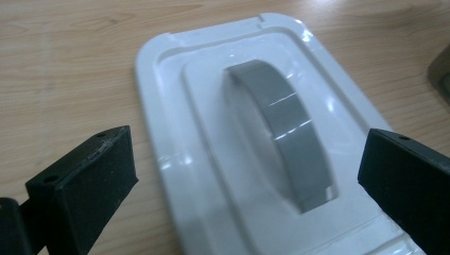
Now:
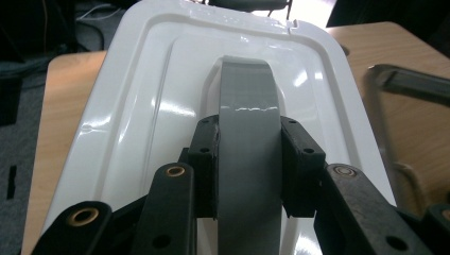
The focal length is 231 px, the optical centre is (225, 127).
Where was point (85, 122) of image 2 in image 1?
moved
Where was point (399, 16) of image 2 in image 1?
out of view
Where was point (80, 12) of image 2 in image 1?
out of view
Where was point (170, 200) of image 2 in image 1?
on the gripper
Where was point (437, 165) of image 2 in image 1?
out of view
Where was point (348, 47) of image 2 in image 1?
out of view
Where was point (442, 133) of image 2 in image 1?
out of view
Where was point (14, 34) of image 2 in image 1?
out of view
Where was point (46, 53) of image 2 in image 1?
out of view
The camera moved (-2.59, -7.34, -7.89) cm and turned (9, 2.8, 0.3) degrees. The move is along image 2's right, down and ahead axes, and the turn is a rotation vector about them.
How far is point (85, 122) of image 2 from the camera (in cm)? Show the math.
In image 1: it moved, so can't triangulate
Depth by eye: about 10.2 cm
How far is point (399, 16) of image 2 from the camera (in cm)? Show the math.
In image 1: out of view, so can't triangulate
Depth by eye: about 120.5 cm
